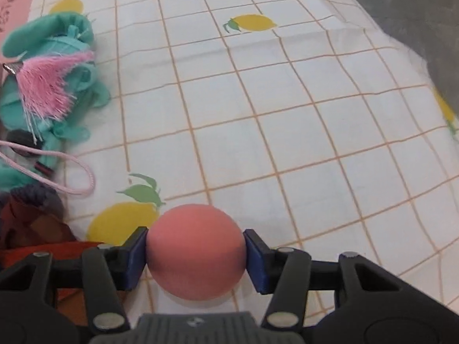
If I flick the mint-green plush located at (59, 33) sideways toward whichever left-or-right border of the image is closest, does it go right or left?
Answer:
Left
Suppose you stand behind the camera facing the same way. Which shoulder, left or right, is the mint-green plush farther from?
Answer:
Right
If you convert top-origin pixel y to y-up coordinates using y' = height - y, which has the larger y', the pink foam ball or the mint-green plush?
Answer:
The mint-green plush
